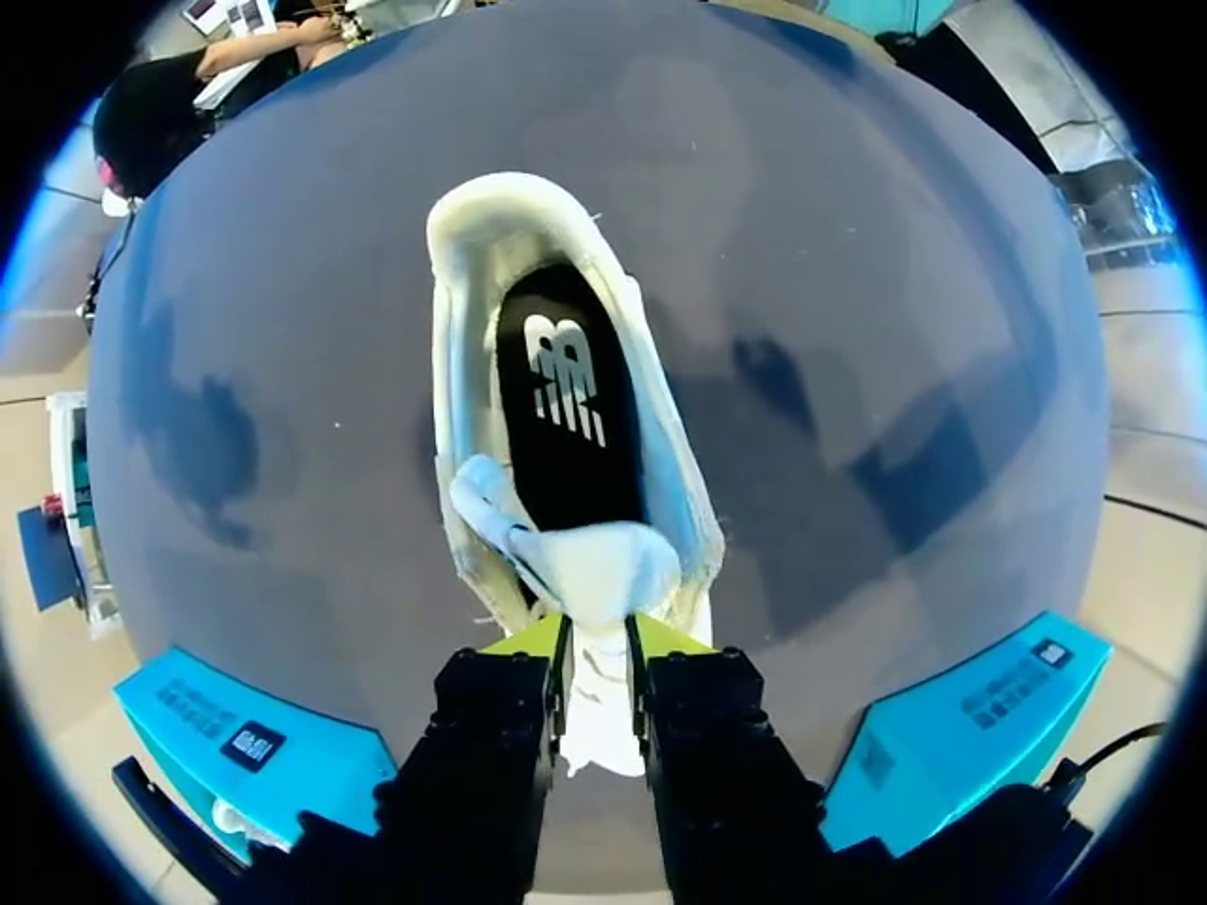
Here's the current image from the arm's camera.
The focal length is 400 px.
In terms of distance to the camera, which is greater: the black insole at (559, 359) or the shoe tongue at (613, 570)?
a) the black insole
b) the shoe tongue
Answer: a
Estimate the physical length of the shoe tongue at (613, 570) from the picture.
a) 4.2 centimeters
b) 2.1 centimeters
Answer: a
